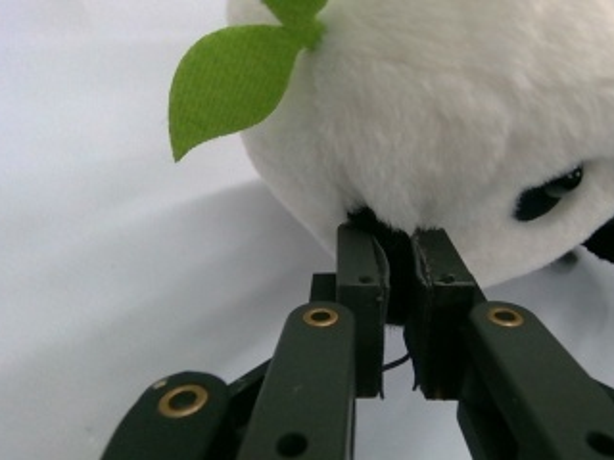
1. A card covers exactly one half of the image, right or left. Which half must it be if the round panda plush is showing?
left
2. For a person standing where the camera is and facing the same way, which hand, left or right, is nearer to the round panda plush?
right
